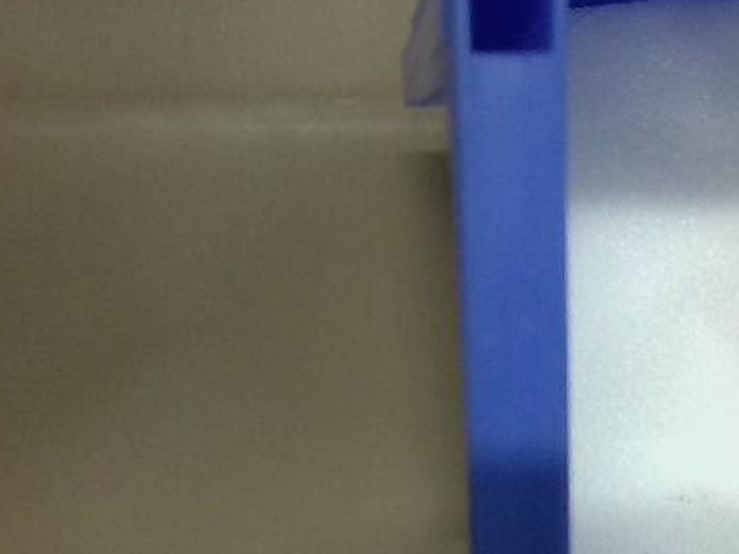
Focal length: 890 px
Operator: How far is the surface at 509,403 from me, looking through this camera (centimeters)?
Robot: 9.6 cm
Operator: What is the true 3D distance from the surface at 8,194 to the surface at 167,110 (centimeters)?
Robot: 5.4 cm
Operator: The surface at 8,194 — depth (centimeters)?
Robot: 28.0 cm
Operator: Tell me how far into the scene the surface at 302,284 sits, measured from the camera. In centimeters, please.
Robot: 27.7 cm
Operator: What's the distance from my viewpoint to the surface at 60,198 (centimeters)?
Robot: 27.9 cm
